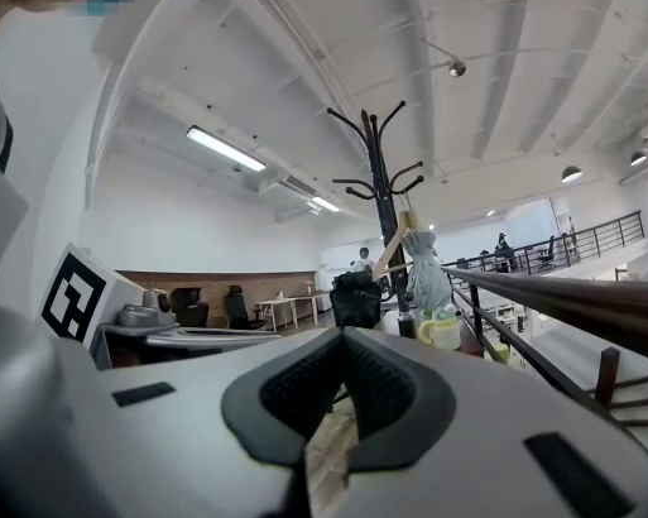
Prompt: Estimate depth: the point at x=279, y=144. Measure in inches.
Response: The camera is 113.8 in from the point at x=279, y=144.

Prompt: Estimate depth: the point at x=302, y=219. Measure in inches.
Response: Depth: 205.7 in.

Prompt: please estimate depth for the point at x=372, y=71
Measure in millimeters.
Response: The point at x=372, y=71 sits about 1739 mm away.

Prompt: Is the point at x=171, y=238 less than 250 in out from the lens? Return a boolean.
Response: True

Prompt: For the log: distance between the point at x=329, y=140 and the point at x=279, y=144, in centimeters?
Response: I'd say 85.6 cm.

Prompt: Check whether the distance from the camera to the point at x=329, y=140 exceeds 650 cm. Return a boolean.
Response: False

